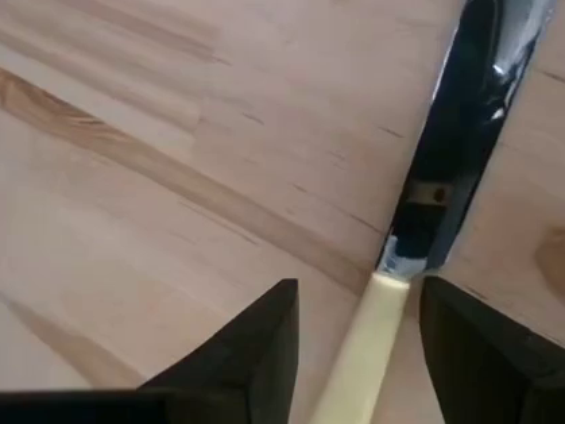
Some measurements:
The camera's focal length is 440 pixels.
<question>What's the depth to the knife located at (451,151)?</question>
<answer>Approximately 8.4 centimetres.</answer>
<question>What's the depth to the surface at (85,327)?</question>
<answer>Approximately 16.4 centimetres.</answer>
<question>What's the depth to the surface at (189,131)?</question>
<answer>Approximately 11.5 centimetres.</answer>
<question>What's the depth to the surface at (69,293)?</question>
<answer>Approximately 16.2 centimetres.</answer>
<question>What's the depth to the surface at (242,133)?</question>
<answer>Approximately 10.8 centimetres.</answer>
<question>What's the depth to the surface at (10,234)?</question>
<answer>Approximately 16.7 centimetres.</answer>
